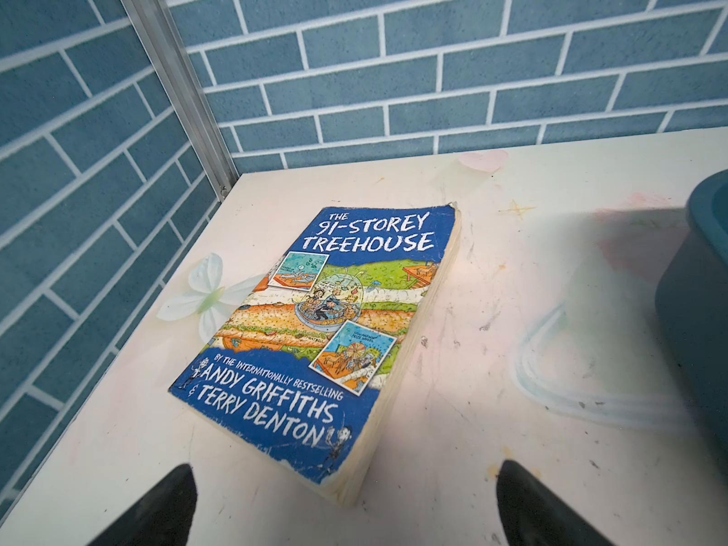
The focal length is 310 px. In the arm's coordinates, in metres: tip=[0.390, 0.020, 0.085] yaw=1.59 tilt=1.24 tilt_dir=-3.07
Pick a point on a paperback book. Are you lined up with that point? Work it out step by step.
Paperback book: at (321, 340)
Going straight down, the gripper lands at: (370, 517)
Offset right in the picture ≈ -0.023 m
Offset up in the picture ≈ 0.082 m
Picture right, in the arm's axes = (cos(yaw), sin(yaw)) = (cos(1.59), sin(1.59)) = (-0.019, 1.000)
Picture up, in the arm's axes = (-sin(yaw), cos(yaw)) = (-1.000, -0.019)
Move = offset right × picture right + offset up × picture up = -0.023 × (-0.019, 1.000) + 0.082 × (-1.000, -0.019) = (-0.082, -0.025) m
Goal = tip + move = (0.390, 0.020) + (-0.082, -0.025) = (0.308, -0.005) m
Distance to move = √((-0.082)² + (-0.025)²) = 0.086 m
Lined up (within 0.02 m)? 0.086 ≥ 0.02, so no
